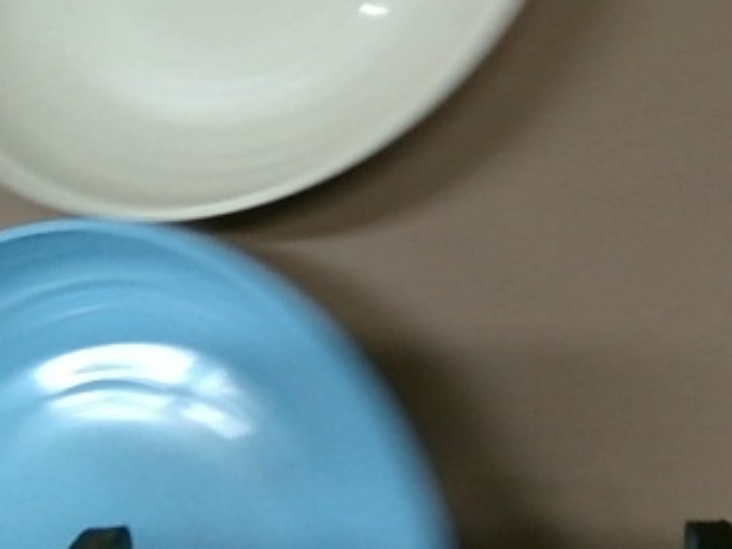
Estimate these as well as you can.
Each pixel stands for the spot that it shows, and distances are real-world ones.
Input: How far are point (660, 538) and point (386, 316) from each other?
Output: 84 mm
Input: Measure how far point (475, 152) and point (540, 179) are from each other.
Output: 18 mm
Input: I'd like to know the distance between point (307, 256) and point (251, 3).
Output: 75 mm
